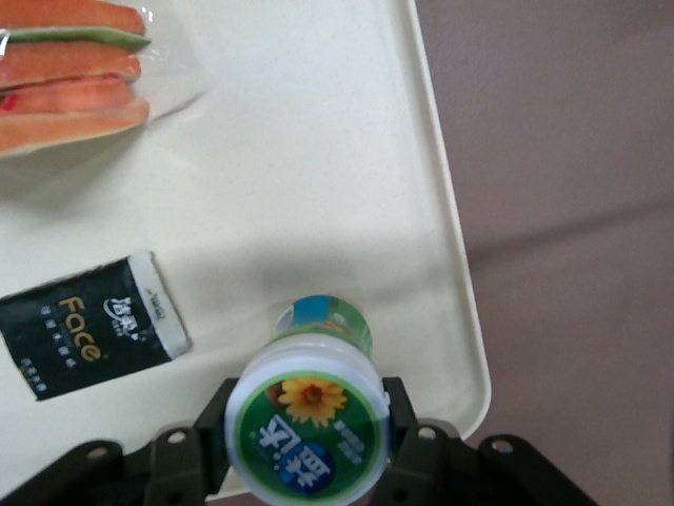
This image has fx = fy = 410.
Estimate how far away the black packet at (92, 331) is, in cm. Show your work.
True span ≈ 5.3 cm
Edges: (74, 275), (109, 380)
Span in the image = √((109 − 74)² + (380 − 275)²) = 111 px
Depth = focal length × true span / span in the image = 410 × 5.3 / 111 = 19.6 cm
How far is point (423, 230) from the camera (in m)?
0.20
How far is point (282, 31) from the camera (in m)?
0.19
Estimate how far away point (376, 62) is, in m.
0.19
